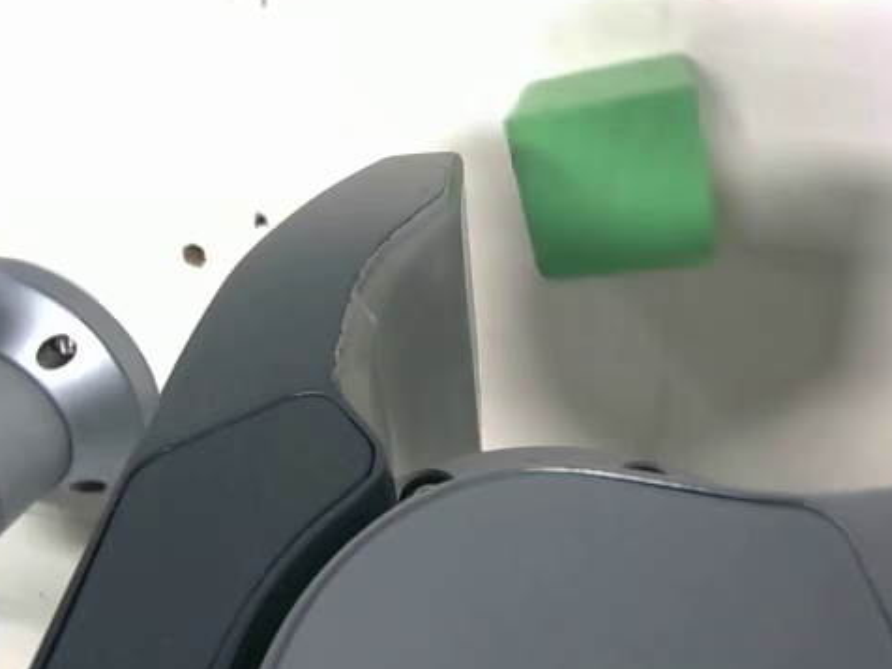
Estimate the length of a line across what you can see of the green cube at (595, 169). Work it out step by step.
Real size ≈ 4.1 cm
Opposite edges: (515, 179), (711, 156)
Apparent size = √((711 − 515)² + (179 − 156)²) = 197 px
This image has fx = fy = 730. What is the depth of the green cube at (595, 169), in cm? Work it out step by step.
Depth = focal length × real size ÷ apparent size = 730 × 4.1 ÷ 197 = 15.2 cm
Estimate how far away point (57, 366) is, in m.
0.250
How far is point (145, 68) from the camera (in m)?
0.217
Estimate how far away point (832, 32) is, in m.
0.171
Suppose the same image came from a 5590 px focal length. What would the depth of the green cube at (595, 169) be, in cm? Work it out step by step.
Depth = focal length × real size ÷ apparent size = 5590 × 4.1 ÷ 197 = 116.3 cm
